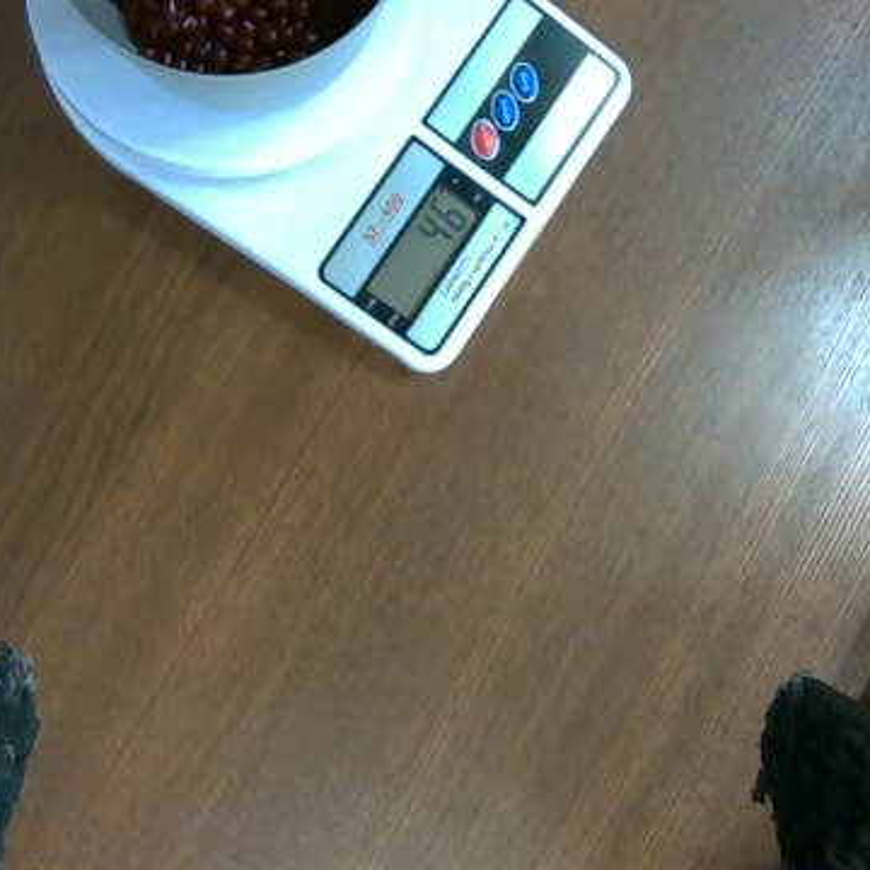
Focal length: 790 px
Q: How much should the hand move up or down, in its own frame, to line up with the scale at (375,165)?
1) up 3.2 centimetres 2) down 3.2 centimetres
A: 1)
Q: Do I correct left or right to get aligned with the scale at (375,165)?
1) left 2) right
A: 1)
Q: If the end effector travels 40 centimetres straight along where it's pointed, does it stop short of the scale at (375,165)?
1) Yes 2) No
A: 2)
